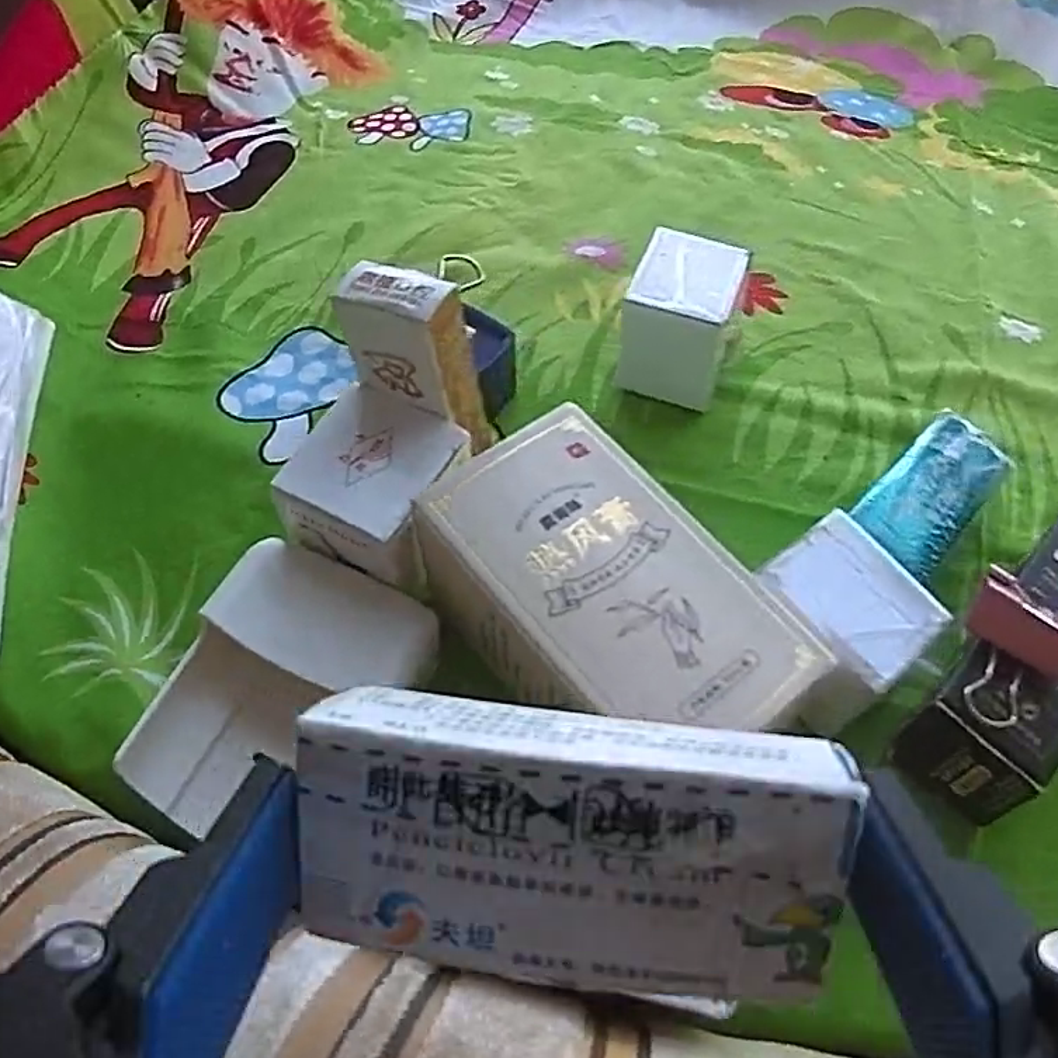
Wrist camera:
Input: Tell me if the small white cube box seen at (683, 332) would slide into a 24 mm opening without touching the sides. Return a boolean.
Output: false
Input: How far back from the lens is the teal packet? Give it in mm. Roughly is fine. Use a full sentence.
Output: Seen from the camera, the teal packet lies at a depth of 242 mm.
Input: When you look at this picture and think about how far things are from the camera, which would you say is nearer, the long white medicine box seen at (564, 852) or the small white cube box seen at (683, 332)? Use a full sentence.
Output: The long white medicine box seen at (564, 852) and the small white cube box seen at (683, 332) differ in depth, and the closer of them is the long white medicine box.
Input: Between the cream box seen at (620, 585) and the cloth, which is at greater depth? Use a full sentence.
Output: Of the cream box seen at (620, 585) and the cloth, the one with the larger depth is the cloth.
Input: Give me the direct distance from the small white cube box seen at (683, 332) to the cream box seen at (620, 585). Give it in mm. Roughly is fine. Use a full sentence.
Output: distance from the small white cube box seen at (683, 332) to the cream box seen at (620, 585) is roughly 106 mm
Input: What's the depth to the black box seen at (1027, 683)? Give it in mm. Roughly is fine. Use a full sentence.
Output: The picture puts the black box seen at (1027, 683) at a depth of 198 mm.
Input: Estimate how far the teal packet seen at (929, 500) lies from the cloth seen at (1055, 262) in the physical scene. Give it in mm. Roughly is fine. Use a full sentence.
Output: The distance from the cloth to the teal packet is 213 mm.
